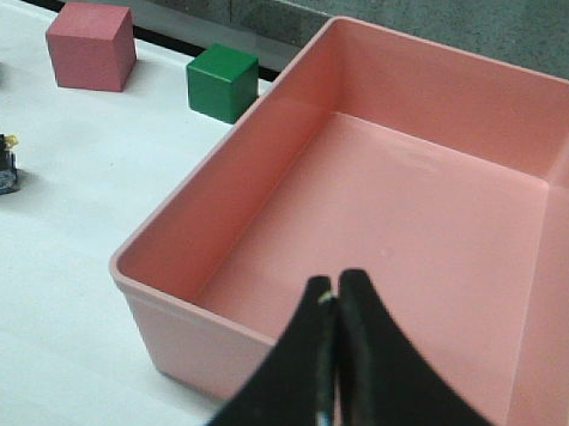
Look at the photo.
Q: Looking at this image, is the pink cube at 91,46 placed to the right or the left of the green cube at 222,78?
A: left
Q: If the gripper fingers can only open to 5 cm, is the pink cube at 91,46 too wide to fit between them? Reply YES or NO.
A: YES
